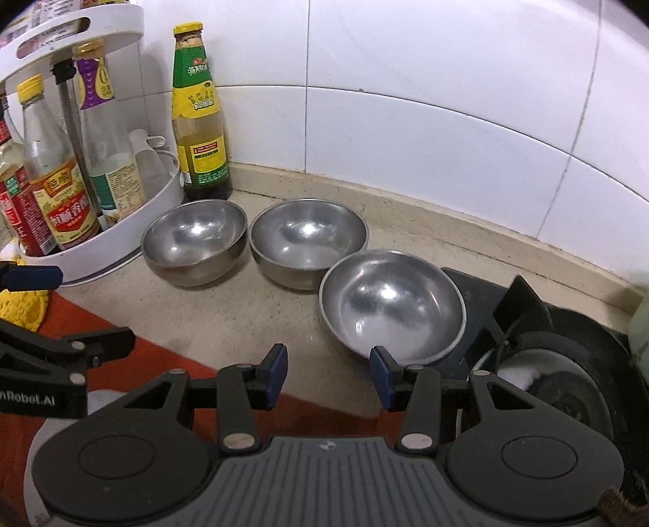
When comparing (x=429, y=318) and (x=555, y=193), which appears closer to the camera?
(x=429, y=318)

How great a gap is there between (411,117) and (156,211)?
32.3cm

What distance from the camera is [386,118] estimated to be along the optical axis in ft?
1.014

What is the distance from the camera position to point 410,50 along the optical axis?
244 millimetres

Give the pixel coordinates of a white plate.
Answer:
[102,399]

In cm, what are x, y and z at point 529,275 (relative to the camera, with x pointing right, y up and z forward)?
(26.3, 0.9, 33.3)

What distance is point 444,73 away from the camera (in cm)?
24.8

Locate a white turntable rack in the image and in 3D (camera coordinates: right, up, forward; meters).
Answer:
(134,239), at (-0.231, 0.051, 0.309)

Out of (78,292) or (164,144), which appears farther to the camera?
(164,144)

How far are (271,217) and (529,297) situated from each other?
0.843 ft

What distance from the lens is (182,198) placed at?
1.281 feet

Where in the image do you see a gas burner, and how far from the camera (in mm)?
[568,389], 184 mm

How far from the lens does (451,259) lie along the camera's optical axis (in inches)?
13.59

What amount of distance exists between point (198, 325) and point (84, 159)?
25.9cm

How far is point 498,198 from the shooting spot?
31.4cm

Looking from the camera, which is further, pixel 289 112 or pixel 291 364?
pixel 289 112

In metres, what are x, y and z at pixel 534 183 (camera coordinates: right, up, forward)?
(0.242, 0.116, 0.280)

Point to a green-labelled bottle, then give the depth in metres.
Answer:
(199, 118), 0.313 metres

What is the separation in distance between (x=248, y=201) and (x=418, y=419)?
409 mm

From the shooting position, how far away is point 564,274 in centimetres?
31.5

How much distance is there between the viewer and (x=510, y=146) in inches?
10.60
